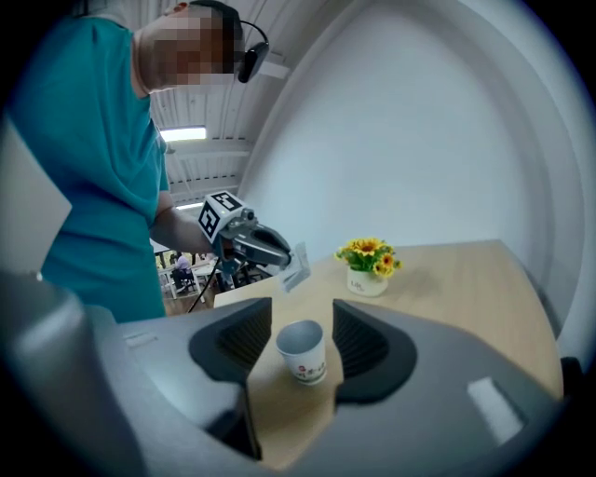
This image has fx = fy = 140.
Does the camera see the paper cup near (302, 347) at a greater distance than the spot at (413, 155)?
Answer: no
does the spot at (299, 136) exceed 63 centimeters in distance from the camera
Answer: yes
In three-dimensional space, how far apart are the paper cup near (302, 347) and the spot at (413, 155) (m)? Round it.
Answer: 0.91 meters
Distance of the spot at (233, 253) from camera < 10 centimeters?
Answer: no
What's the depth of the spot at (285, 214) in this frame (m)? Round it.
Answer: 1.90 meters
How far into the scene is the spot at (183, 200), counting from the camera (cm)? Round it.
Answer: 404 centimeters
